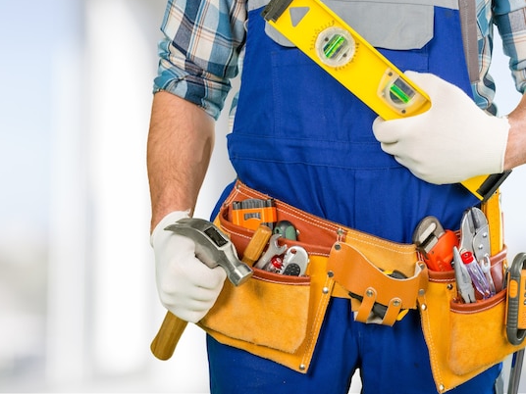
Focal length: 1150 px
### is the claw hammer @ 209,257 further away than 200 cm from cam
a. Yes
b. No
b

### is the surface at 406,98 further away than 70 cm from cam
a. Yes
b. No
a

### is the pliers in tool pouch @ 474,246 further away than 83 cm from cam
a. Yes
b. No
a

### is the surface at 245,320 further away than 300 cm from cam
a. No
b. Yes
a

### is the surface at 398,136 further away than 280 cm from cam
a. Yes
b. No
b

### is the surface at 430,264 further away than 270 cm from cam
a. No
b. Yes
a

